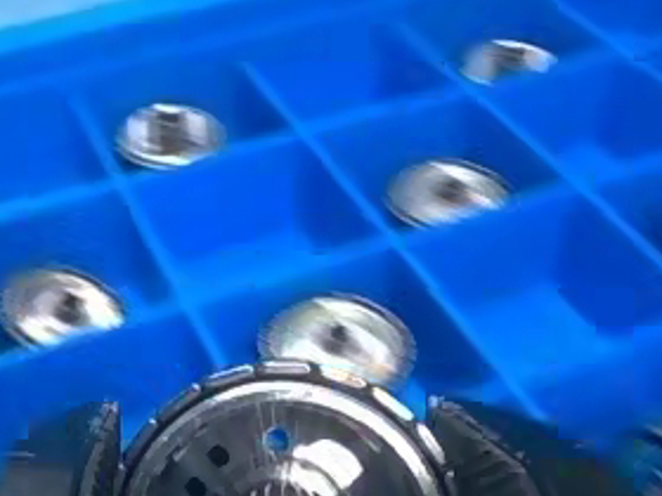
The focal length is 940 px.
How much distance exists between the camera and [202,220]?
0.267 metres

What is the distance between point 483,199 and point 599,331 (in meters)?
0.047

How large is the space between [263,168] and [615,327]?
0.102 meters

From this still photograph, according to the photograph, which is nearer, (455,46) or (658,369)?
(658,369)

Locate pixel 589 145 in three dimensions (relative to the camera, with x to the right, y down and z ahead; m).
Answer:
(0.081, -0.032, 0.323)

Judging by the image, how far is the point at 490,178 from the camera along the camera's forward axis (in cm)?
27.7

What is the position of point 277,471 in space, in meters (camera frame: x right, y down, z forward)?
(-0.005, 0.022, 0.090)

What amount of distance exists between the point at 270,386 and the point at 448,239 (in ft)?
0.528

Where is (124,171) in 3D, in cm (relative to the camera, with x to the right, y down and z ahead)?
(-6.1, -2.3, 27.7)

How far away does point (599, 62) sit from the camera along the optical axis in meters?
0.310

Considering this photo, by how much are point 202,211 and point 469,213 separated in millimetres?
73

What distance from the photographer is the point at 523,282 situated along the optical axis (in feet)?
0.893

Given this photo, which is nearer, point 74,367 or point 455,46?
point 74,367

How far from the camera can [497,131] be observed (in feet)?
0.940

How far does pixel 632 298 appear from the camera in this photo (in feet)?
0.828

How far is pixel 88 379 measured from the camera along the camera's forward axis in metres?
0.211

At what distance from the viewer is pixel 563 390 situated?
21.6cm

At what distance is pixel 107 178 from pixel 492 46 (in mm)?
138

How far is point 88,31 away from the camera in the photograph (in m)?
0.268

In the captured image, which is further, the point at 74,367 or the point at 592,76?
the point at 592,76

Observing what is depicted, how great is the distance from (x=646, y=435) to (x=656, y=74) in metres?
0.133
